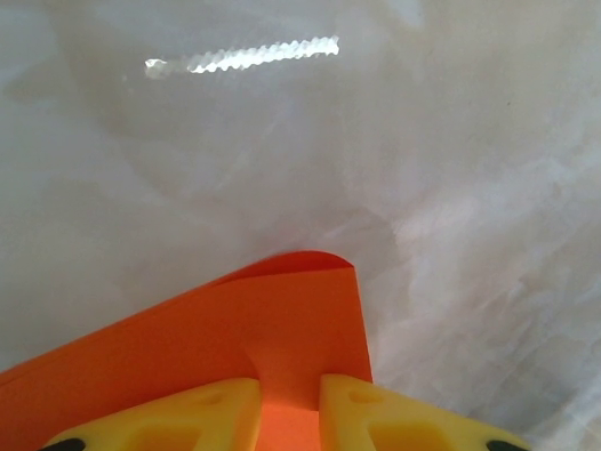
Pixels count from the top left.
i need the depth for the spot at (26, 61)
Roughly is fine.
The camera is 5 centimeters from the spot at (26, 61).
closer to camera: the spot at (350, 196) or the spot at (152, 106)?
Looks like the spot at (152, 106).
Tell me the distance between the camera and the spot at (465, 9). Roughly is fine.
The camera is 8 centimeters from the spot at (465, 9).
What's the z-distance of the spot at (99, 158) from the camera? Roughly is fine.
It's roughly 6 centimeters from the lens.
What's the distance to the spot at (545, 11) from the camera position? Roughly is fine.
Close to 9 centimeters.
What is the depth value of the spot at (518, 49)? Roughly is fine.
It's about 9 centimeters away.
